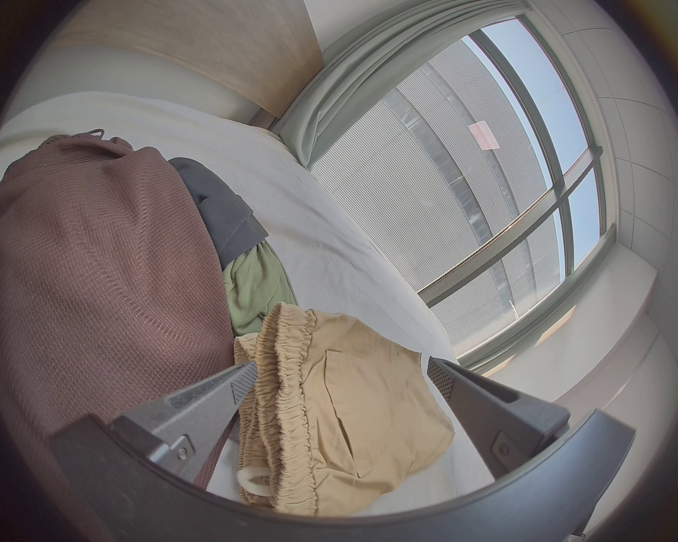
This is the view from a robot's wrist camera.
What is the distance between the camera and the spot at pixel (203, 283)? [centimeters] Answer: 12.0
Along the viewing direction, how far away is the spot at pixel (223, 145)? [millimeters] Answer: 318
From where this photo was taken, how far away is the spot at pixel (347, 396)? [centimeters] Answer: 16.7
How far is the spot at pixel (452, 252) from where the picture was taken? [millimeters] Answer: 1260
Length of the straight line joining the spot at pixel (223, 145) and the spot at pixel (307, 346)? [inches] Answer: 17.8
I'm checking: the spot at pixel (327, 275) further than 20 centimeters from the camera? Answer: yes
